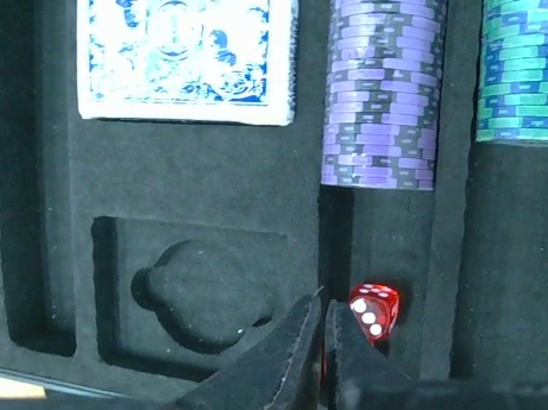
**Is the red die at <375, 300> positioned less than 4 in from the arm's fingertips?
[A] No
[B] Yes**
B

